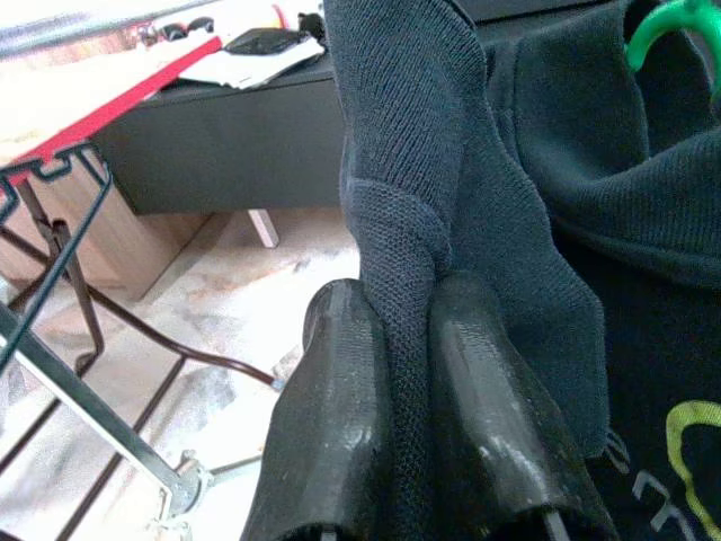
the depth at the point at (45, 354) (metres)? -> 0.500
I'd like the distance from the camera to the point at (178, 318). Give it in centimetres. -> 119.9
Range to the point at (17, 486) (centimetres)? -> 93.8
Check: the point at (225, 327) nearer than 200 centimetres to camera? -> yes
